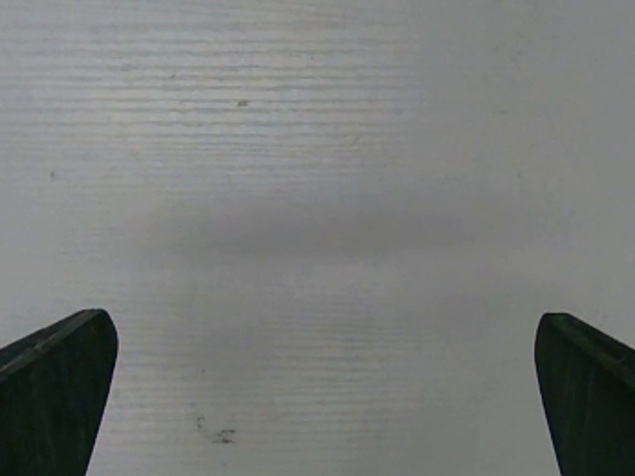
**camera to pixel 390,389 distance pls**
28.6 centimetres

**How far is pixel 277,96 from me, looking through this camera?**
27.2 centimetres

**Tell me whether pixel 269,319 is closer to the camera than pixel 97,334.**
no

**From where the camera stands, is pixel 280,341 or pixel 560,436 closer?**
pixel 560,436

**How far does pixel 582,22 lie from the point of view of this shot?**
27.9 centimetres

